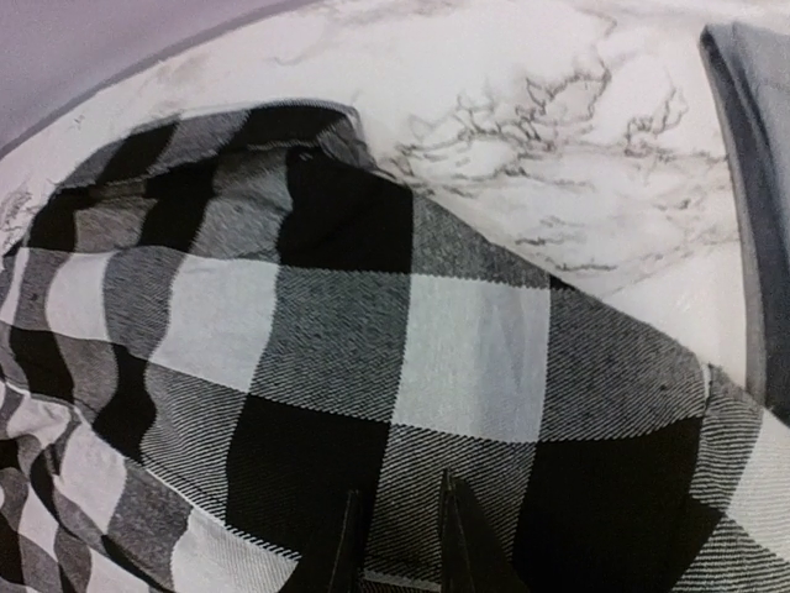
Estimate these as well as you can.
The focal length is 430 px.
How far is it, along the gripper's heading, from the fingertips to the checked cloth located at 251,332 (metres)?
Looks like 0.038 m.
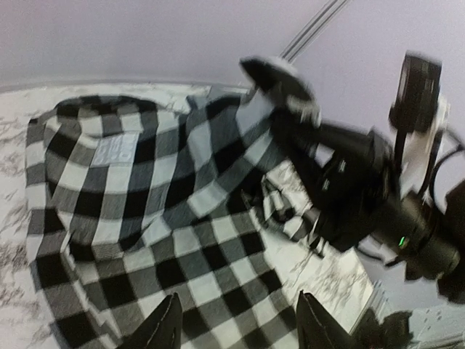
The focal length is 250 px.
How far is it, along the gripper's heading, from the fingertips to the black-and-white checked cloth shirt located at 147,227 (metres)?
Looks like 0.197 m.
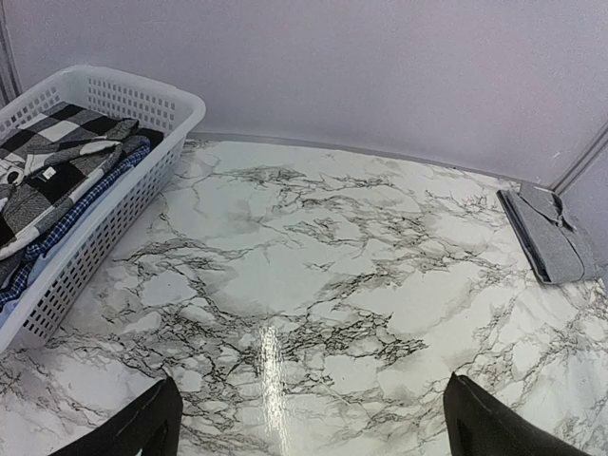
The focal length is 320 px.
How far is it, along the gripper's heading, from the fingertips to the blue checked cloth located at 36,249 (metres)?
Looks like 0.092 m.
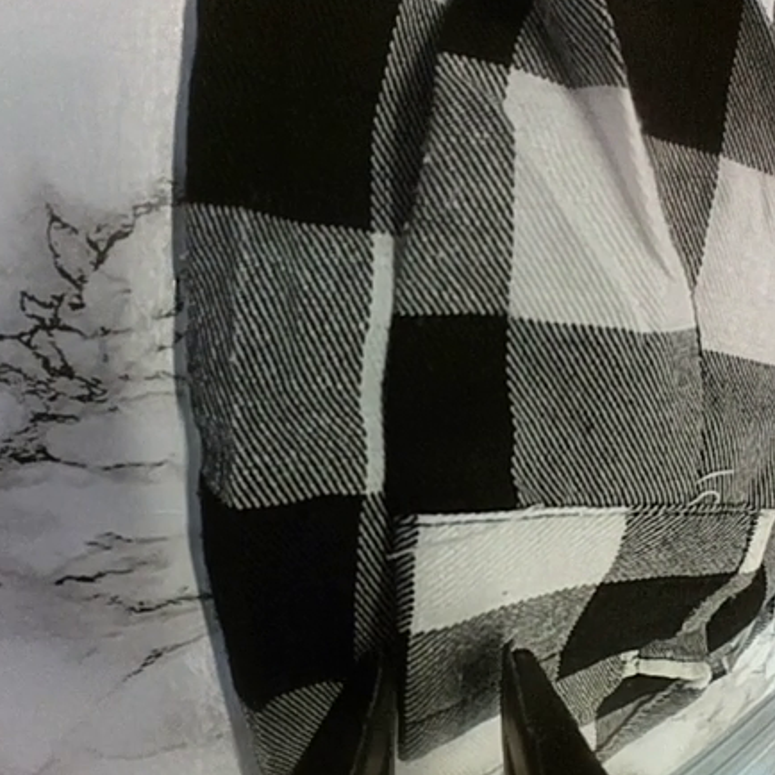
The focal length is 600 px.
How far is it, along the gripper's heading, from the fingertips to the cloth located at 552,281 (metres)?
Looks like 0.023 m.
